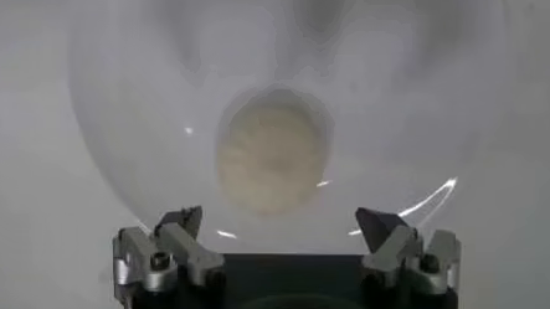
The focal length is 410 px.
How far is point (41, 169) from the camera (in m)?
0.325
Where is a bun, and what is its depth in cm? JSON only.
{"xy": [271, 158], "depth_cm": 31.2}
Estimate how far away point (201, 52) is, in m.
0.309
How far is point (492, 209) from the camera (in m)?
0.339
